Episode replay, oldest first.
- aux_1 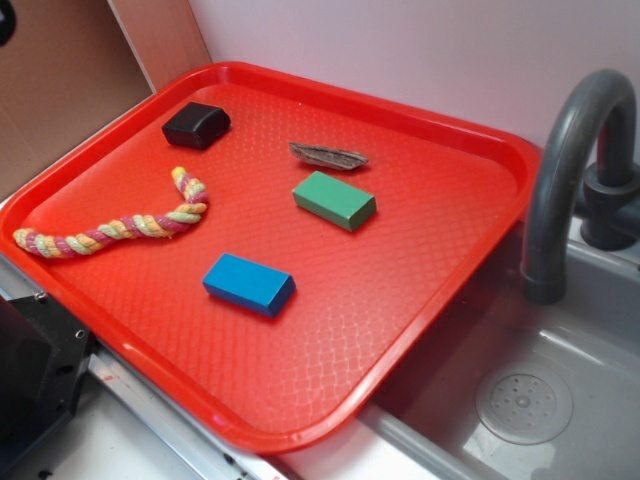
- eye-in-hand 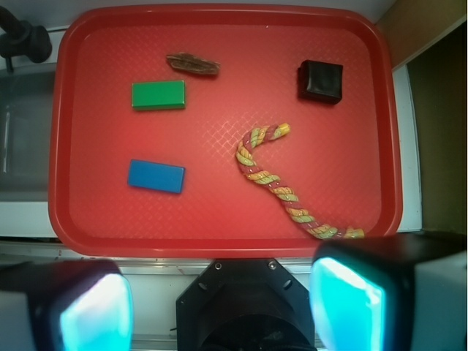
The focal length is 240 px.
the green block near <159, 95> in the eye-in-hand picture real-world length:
5.9 cm
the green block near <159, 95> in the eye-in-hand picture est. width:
3.0 cm
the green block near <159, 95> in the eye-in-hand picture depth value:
26.0 cm
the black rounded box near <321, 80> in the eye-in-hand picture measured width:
4.7 cm
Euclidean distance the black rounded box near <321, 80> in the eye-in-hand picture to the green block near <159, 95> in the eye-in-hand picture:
17.6 cm
